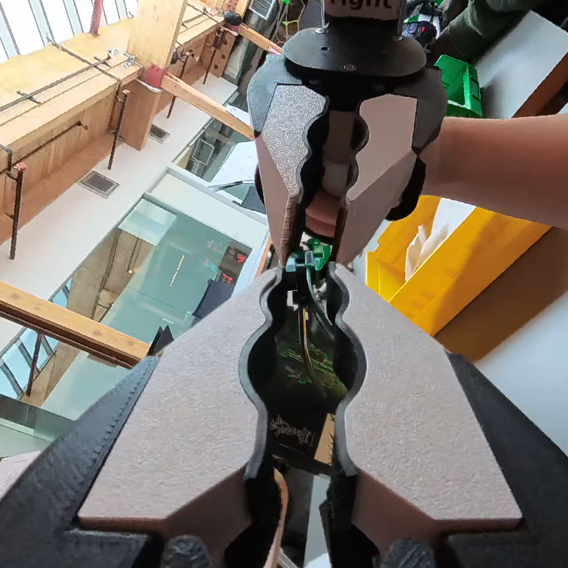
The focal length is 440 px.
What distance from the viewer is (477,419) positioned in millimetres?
76

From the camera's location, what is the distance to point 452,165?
283 millimetres

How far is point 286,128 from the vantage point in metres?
0.192

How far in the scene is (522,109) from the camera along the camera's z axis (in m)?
0.716

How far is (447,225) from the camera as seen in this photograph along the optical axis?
2.019 ft

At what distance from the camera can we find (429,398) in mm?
81

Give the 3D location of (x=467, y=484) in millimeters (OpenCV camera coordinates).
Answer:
(29, 32, 65)

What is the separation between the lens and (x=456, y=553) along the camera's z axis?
0.185 feet

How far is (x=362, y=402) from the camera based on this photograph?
81 mm

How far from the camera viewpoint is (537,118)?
11.14 inches
